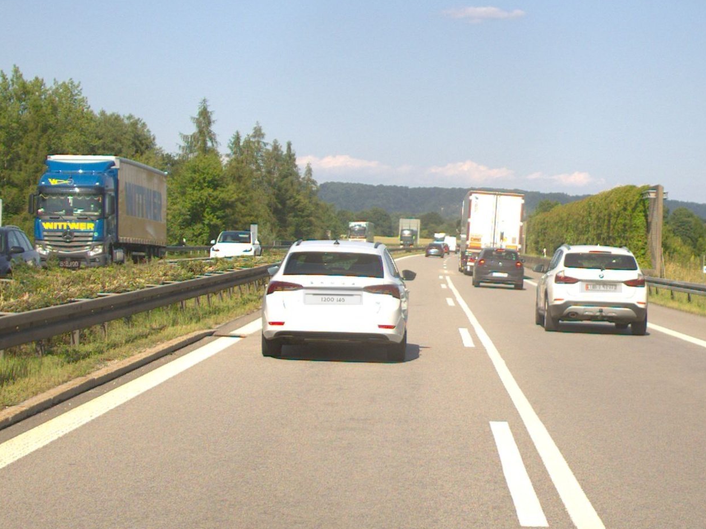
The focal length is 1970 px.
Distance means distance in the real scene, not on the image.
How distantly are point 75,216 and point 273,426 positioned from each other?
178ft

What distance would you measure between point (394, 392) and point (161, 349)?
15.4ft

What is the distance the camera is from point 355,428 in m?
15.4

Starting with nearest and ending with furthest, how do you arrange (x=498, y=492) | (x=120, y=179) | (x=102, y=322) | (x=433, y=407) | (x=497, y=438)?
(x=498, y=492), (x=497, y=438), (x=433, y=407), (x=102, y=322), (x=120, y=179)

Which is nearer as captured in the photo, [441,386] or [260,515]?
[260,515]

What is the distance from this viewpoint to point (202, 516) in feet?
34.8

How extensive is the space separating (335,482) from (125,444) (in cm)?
245

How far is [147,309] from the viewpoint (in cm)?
2481

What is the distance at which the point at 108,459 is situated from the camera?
13.1 metres

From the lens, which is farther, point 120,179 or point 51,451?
point 120,179

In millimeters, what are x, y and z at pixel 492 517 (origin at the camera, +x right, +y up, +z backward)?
(761, -1374, -10724)

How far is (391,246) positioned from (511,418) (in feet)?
19.2

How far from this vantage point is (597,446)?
14387 millimetres

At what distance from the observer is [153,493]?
1141 centimetres

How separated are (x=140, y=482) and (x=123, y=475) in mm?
376

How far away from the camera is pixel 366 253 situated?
21702mm

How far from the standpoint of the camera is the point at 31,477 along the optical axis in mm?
11991

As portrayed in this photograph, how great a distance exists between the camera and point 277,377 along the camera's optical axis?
2053 centimetres

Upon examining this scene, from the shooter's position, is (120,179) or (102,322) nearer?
(102,322)

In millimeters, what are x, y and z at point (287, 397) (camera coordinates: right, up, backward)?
(-607, -1216, -18072)

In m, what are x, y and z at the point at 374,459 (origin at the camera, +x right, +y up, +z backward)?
(0.14, -1.32, -13.38)

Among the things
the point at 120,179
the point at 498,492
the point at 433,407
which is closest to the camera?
the point at 498,492

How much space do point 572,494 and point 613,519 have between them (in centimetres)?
102
